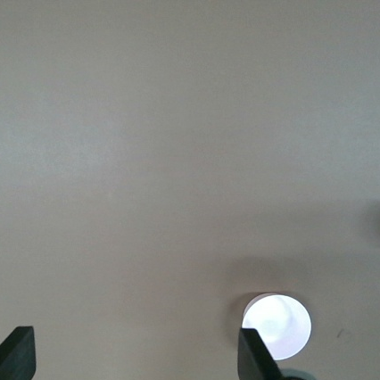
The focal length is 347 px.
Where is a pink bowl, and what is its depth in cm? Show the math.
Position in the image: (277, 325)
Edges: (254, 299), (303, 346)
Apparent size = sqrt((303 - 254)^2 + (346 - 299)^2) = 68 px
True size: about 12.6 cm
Distance from the camera = focal length * true size / apparent size = 347 * 12.6 / 68 = 64.3 cm
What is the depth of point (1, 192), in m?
0.626
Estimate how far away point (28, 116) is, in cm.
60.7
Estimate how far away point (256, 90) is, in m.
0.588
